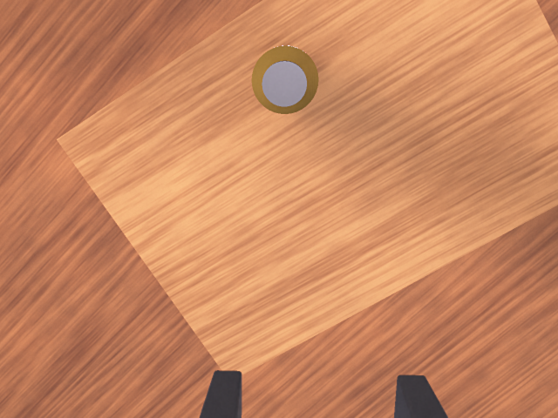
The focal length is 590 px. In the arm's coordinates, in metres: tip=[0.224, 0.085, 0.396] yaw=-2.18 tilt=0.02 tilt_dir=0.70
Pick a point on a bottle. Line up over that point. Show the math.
Bottle: at (285, 79)
Spot straight below the gripper: (297, 129)
Error right in the picture ≈ -0.009 m
Error up in the picture ≈ 0.052 m
Picture right, in the arm's axes = (cos(yaw), sin(yaw)) = (cos(-2.18), sin(-2.18)) = (-0.572, -0.820)
Picture up, in the arm's axes = (-sin(yaw), cos(yaw)) = (0.820, -0.572)
Move = error right · picture right + error up · picture up = -0.009 · (-0.572, -0.820) + 0.052 · (0.820, -0.572) = (0.048, -0.022) m
New position = tip + move = (0.224, 0.085) + (0.048, -0.022) = (0.272, 0.063) m
Length of the move = √(0.048² + (-0.022)²) = 0.053 m
Lined up already (within 0.02 m)? 0.053 ≥ 0.02, so no
